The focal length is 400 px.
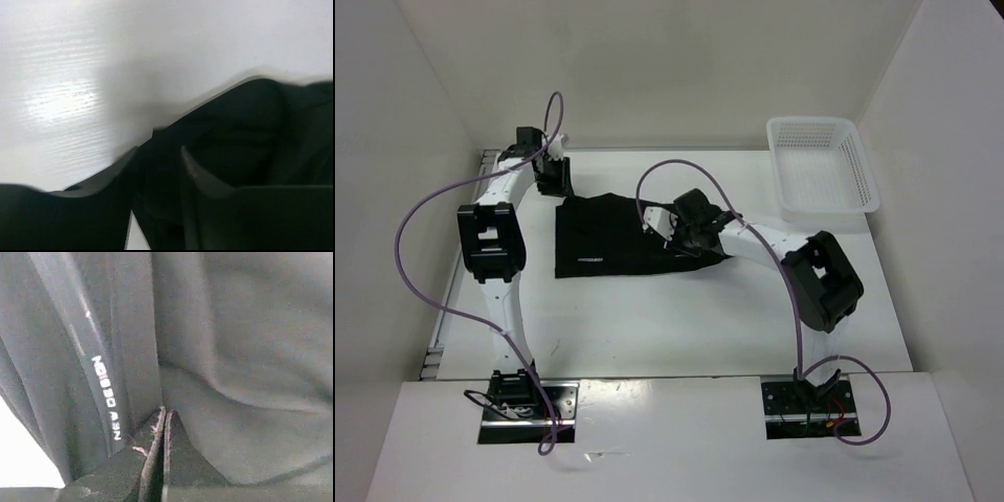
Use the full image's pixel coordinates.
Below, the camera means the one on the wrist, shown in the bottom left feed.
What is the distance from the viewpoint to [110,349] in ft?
0.479

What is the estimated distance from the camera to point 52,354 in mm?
153

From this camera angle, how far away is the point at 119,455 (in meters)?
0.101

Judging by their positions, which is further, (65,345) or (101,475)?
(65,345)

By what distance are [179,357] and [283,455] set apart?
0.224ft

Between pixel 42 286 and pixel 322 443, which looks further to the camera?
pixel 322 443

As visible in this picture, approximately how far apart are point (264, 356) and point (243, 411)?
0.027 meters

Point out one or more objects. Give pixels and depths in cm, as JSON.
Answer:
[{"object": "grey-black cloth", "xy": [283, 300], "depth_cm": 15.5}]

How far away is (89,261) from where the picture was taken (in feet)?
0.444

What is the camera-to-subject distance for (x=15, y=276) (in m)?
0.141

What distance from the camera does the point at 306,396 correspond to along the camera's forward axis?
0.567 ft

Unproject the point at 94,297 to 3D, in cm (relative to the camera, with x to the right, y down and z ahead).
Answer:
(-2.5, -2.8, 13.9)

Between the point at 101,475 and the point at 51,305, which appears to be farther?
the point at 51,305

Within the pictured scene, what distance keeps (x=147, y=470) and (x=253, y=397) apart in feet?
0.303

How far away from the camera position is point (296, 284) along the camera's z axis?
0.496 feet

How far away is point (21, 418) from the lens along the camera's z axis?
167mm

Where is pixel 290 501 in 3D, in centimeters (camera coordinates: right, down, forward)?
(1.1, 1.1, 3.3)

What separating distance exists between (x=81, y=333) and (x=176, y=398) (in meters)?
0.051
